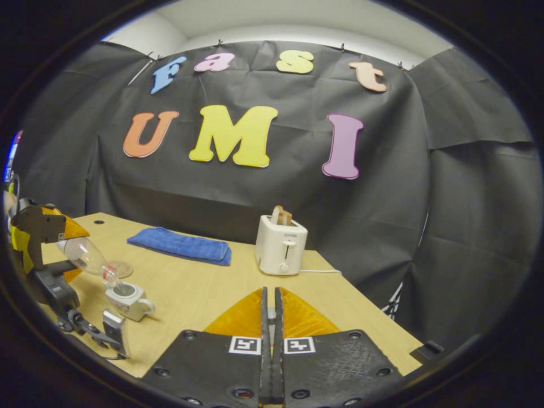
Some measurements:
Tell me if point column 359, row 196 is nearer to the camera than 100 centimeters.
yes
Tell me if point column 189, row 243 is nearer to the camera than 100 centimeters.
yes
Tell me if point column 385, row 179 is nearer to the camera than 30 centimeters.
no
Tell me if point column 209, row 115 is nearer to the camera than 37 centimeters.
no
